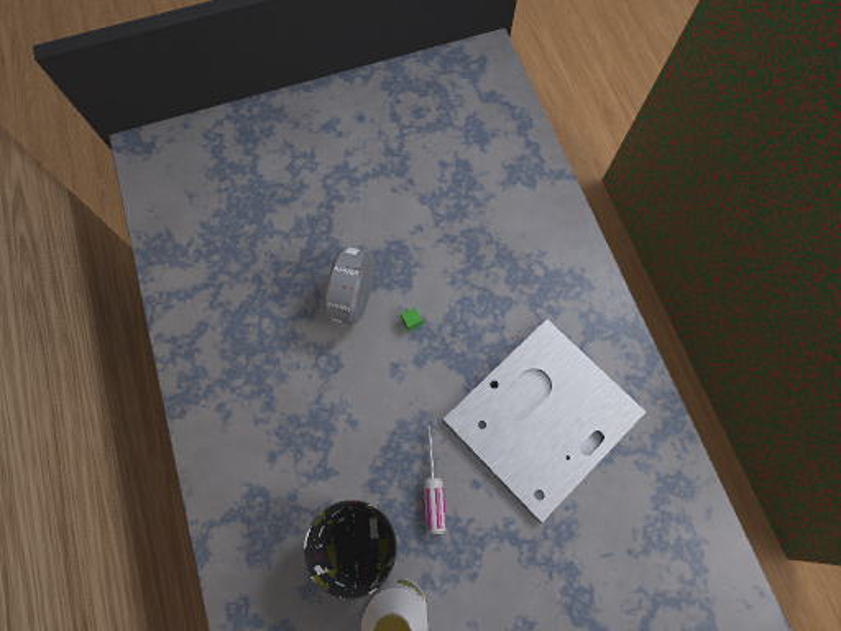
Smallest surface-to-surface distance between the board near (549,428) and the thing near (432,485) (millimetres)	15 mm
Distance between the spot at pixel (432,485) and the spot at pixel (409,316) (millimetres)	189 mm
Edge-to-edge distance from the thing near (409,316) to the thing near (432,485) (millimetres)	113 mm
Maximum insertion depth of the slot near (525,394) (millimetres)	7 mm
